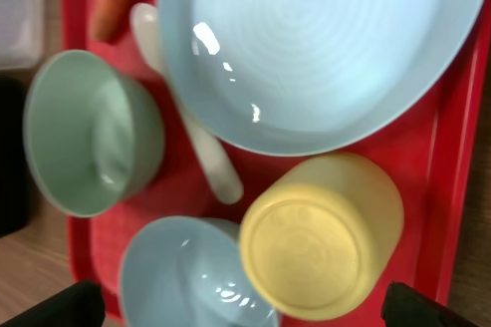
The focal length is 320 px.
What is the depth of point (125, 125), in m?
0.269
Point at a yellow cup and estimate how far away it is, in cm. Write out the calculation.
Location: (322, 224)
Edges: (274, 184), (374, 284)
Apparent size = √((374 − 274)² + (284 − 184)²) = 141 px
Real size ≈ 5.3 cm
Depth = focal length × real size ÷ apparent size = 320 × 5.3 ÷ 141 = 12.0 cm
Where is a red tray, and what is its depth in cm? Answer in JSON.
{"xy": [419, 149], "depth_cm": 17.8}
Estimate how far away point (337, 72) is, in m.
0.190
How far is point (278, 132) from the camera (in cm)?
20.8
